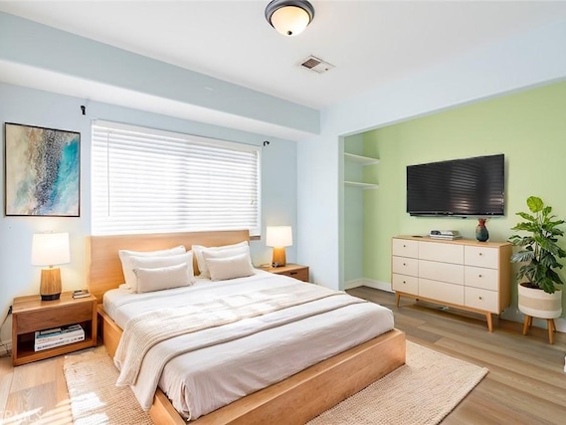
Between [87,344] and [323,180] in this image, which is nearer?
[87,344]

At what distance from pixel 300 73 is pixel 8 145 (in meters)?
2.75

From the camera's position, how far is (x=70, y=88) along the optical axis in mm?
2759

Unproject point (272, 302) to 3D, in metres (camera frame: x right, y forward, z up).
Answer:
(-0.09, 2.46, -0.73)

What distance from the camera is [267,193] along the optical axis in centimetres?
436

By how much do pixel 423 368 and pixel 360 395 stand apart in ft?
2.31

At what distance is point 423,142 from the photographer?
14.2 ft

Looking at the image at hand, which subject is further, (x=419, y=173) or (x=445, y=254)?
(x=419, y=173)

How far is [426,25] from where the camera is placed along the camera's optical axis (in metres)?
2.33

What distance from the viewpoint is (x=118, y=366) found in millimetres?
2213

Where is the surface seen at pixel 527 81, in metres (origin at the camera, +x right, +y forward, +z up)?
(2.02, 2.43, 1.08)

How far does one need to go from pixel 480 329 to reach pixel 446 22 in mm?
3025

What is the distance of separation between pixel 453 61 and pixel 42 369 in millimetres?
4483

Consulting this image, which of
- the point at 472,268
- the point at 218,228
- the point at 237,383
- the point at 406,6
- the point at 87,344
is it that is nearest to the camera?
the point at 237,383

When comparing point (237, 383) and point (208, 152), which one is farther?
point (208, 152)

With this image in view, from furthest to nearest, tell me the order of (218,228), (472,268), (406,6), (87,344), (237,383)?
(218,228) > (472,268) > (87,344) > (406,6) > (237,383)

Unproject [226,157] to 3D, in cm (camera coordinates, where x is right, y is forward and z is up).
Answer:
(-75, 400, 72)

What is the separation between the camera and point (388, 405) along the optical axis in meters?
1.96

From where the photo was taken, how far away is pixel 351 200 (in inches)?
199

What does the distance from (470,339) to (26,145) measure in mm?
4561

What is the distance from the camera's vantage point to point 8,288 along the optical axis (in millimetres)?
2669

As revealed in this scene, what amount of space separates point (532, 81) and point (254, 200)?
3.20m

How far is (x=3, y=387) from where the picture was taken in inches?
85.4
